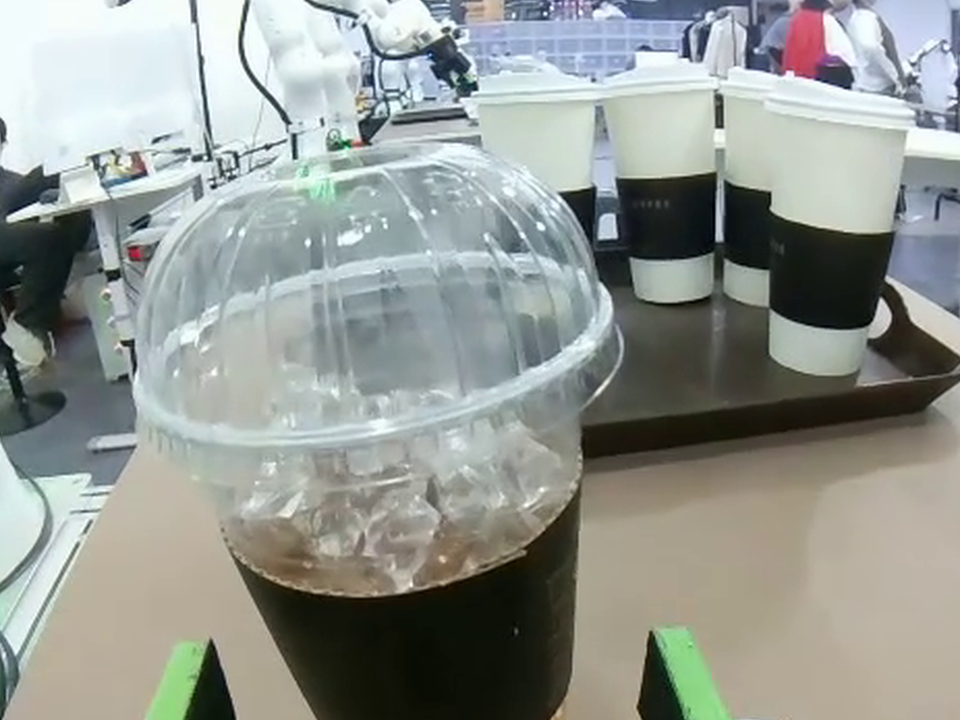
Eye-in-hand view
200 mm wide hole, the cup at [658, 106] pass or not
Yes
